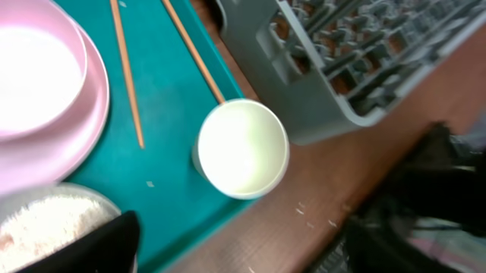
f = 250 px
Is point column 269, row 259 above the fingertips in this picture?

no

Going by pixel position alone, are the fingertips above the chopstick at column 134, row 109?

no

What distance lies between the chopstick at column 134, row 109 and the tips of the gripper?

~19.4 cm

